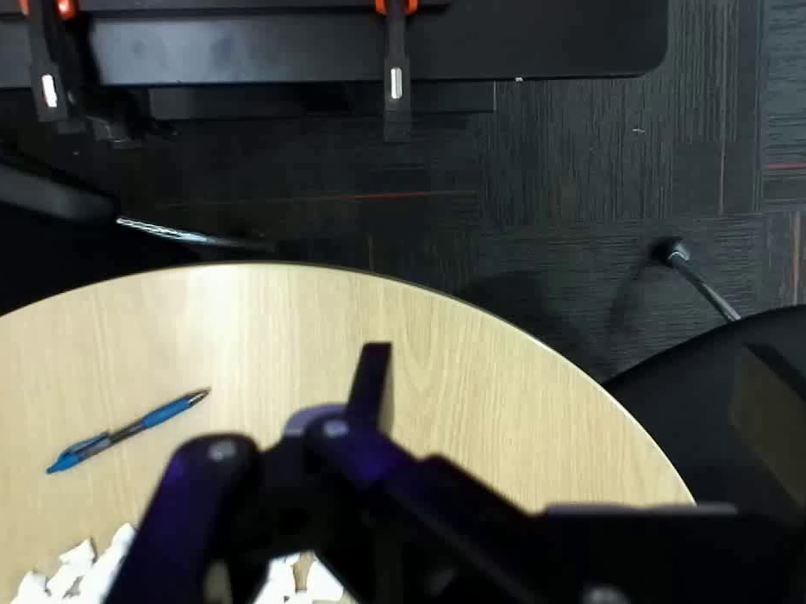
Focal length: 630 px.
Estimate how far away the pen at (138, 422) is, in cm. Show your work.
Physical size ≈ 14.9 cm
Edges: (48, 467), (208, 388)
Size in pixels = sqrt((208 - 48)^2 + (467 - 388)^2) = 178 px
Distance from the camera = focal length * physical size / size in pixels = 630 * 14.9 / 178 = 52.7 cm
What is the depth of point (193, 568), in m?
0.082
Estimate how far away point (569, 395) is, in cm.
58.6
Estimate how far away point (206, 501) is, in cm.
9.5
